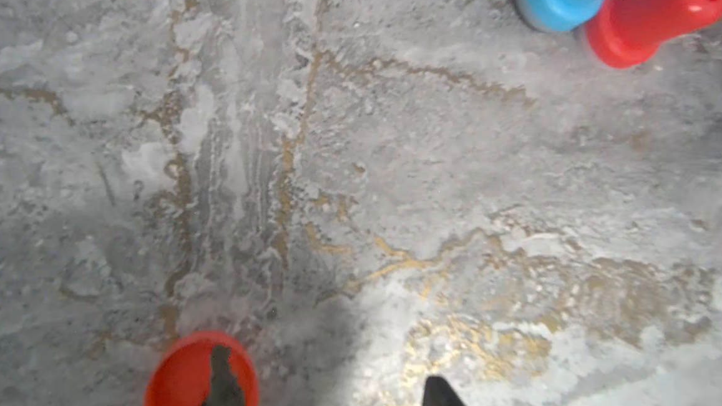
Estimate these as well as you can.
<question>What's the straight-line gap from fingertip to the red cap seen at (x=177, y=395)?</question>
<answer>about 3.8 centimetres</answer>
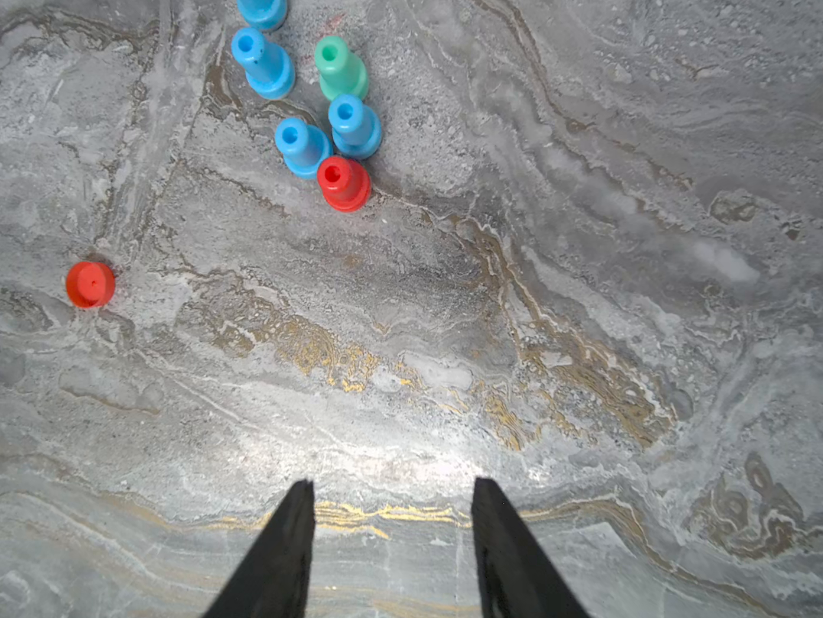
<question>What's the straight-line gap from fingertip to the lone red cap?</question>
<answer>about 24.0 centimetres</answer>
